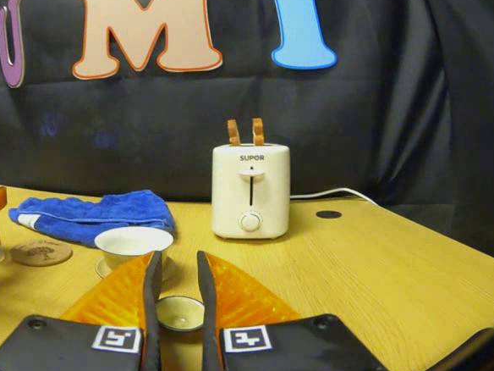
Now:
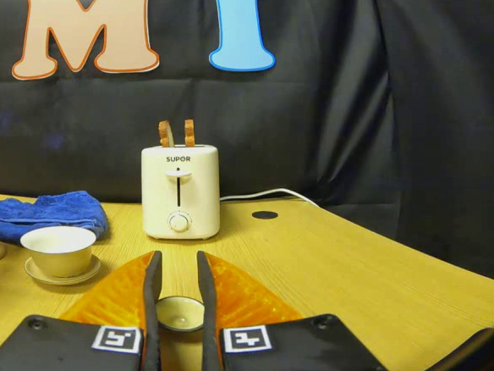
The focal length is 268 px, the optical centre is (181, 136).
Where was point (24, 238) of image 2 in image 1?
[99, 238]
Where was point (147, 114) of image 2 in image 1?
[213, 113]
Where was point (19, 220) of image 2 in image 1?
[85, 220]
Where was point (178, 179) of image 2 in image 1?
[252, 178]
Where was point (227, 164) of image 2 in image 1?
[296, 163]
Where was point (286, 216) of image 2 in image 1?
[349, 215]
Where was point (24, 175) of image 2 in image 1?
[87, 174]
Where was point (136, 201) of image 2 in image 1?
[204, 200]
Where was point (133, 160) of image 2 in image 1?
[199, 159]
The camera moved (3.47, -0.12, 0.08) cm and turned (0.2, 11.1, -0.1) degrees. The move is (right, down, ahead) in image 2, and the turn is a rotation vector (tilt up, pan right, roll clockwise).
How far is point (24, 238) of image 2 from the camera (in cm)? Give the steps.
In image 1: (99, 238)
Lens distortion: too large to triangulate
Depth by eye ≈ 26.1 cm
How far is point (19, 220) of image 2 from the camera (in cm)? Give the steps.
In image 1: (85, 220)
Lens distortion: too large to triangulate
Depth by eye ≈ 39.2 cm
